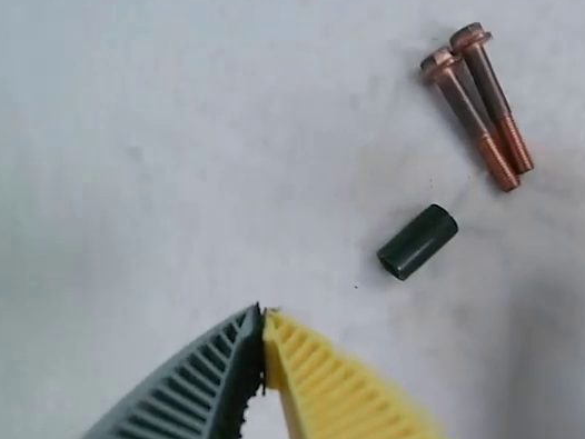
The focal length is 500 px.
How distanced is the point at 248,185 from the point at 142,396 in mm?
150

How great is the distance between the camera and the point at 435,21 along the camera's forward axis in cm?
24.9

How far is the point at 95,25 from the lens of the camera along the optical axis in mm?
259

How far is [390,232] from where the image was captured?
0.232m

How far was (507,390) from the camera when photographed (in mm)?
221

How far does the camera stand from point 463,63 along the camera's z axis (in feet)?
0.802

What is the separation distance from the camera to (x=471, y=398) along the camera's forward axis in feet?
0.724

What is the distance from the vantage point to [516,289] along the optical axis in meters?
0.227

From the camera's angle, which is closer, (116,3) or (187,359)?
(187,359)

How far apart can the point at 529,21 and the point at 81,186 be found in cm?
23.1

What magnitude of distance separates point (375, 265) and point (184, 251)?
8.8cm

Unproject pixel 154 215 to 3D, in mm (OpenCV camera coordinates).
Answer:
(-64, -2, 235)

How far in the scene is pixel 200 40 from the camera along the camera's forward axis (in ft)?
0.834

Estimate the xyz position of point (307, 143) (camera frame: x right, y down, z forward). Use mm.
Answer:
(7, -36, 240)

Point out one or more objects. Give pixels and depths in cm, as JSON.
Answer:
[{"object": "loose sleeve", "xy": [419, 240], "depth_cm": 22.1}]

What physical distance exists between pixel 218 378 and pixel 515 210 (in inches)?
7.15

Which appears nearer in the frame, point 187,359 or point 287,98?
point 187,359
